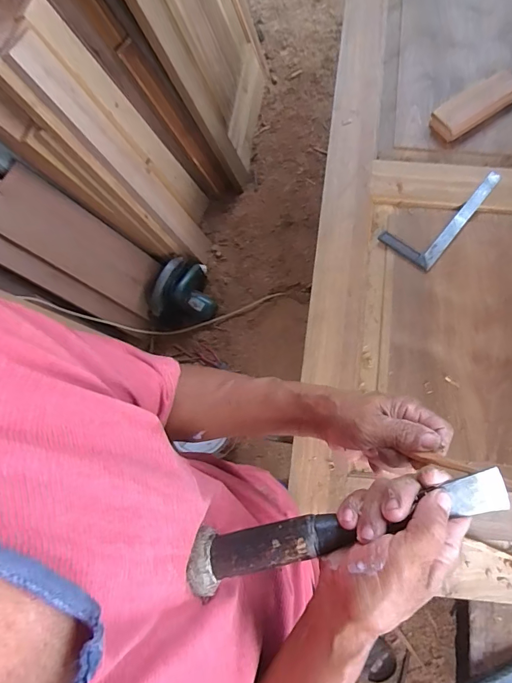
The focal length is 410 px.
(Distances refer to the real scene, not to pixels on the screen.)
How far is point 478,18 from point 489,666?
154.0cm

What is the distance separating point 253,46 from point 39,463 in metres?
2.19

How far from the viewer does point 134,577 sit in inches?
9.72

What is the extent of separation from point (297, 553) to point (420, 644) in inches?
46.35

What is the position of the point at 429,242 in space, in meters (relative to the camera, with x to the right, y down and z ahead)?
(0.394, -0.215, 0.850)

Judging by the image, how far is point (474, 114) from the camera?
915mm

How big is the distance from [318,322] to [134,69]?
1184 millimetres

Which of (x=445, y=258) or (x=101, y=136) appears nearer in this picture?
(x=445, y=258)

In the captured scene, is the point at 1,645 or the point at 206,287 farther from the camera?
the point at 206,287

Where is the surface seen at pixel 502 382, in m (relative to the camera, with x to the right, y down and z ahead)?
(0.485, 0.082, 0.701)

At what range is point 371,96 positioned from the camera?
3.306 ft

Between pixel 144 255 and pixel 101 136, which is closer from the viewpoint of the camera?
pixel 101 136

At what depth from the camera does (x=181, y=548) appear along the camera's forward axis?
0.29 meters

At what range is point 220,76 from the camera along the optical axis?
1678mm

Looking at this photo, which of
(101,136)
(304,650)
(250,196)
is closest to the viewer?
(304,650)

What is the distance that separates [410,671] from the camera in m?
1.05

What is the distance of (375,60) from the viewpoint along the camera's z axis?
1.05 meters

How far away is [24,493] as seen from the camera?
22.8cm

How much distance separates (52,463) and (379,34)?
1300 mm

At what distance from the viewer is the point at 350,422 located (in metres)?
0.35

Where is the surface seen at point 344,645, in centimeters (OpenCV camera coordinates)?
(6.4, 21.0, 25.7)

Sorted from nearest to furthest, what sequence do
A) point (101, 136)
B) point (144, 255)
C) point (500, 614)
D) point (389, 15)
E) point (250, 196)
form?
point (500, 614) → point (389, 15) → point (101, 136) → point (144, 255) → point (250, 196)

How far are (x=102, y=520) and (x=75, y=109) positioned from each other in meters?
1.31
